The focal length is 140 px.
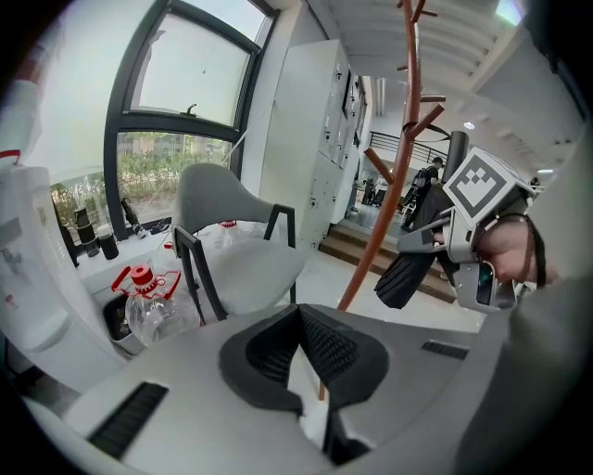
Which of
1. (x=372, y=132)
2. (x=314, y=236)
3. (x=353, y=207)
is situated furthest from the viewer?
(x=372, y=132)

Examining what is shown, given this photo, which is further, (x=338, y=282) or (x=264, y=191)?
(x=338, y=282)

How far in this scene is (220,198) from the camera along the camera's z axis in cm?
57.5

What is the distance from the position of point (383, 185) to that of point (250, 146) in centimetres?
606.8

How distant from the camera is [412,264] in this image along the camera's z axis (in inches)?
7.43

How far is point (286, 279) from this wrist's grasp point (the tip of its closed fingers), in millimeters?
393

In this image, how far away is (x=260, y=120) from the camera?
871 millimetres

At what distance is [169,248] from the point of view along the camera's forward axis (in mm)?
437

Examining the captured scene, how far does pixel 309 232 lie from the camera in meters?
1.160

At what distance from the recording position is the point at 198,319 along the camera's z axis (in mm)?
418

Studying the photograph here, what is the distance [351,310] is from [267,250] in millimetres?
774

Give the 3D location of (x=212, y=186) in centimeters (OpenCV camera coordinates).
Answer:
(-36.0, -21.8, 53.1)

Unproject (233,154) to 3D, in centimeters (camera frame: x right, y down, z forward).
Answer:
(-53.5, -71.4, 104.2)

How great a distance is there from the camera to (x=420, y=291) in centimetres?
119.3

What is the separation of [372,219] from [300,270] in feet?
8.539

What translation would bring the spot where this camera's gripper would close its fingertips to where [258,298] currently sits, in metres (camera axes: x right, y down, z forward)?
(-0.120, 0.128, 0.284)

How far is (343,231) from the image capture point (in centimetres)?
183.3

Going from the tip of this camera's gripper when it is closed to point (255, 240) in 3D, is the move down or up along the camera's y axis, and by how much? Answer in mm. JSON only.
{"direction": "up", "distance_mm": 38}

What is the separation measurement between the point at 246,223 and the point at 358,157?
1.745 meters

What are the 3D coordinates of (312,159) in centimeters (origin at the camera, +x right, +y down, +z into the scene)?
(10.0, -48.5, 79.6)

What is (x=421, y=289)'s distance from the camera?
3.897ft

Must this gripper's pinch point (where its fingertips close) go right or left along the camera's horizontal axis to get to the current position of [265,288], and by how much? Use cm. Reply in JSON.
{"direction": "left", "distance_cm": 10.9}

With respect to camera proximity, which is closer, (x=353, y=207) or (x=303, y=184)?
(x=303, y=184)

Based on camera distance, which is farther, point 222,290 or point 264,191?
point 264,191

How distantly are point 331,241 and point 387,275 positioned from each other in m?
1.490

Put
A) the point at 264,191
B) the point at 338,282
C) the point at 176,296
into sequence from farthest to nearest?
the point at 338,282, the point at 264,191, the point at 176,296

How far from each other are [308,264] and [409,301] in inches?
41.62
